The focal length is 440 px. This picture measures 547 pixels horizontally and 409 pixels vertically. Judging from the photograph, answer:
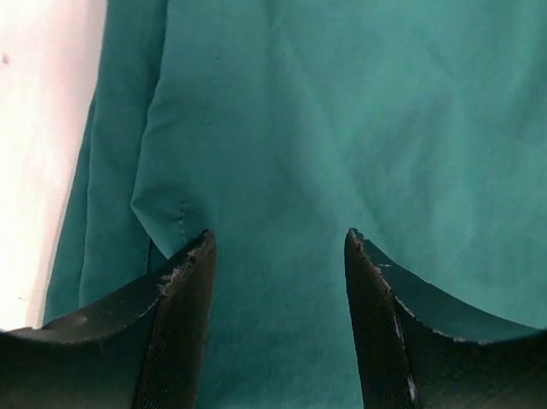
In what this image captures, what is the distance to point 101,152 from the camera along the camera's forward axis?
13.0 centimetres

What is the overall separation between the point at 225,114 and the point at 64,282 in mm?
72

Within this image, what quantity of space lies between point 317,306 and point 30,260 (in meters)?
0.097

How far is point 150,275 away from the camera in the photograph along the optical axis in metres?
0.103

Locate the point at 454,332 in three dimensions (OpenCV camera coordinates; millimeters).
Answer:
(27, 19, 65)

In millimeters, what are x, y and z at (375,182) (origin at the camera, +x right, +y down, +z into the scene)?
(38, -9, 165)

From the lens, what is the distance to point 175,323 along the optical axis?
9.6cm

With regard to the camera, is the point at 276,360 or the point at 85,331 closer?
the point at 85,331

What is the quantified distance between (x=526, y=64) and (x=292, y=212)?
12.0cm

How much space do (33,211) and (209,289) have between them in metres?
0.057

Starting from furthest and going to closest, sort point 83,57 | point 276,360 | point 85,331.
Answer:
point 276,360, point 83,57, point 85,331

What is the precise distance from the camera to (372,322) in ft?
0.338

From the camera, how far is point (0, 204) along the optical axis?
0.127 m

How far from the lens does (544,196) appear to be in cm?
19.4

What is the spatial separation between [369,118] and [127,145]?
8.5cm

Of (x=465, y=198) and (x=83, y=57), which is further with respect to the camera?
(x=465, y=198)

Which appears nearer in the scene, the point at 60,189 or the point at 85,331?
the point at 85,331

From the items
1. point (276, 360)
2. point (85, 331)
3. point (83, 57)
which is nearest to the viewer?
point (85, 331)

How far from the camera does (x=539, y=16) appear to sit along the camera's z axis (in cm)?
17.6

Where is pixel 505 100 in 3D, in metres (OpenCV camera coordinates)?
(0.097, -0.044, 0.178)

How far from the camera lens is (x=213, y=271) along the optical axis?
143 mm

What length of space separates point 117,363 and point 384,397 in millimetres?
58

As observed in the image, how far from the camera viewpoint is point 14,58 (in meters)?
0.118
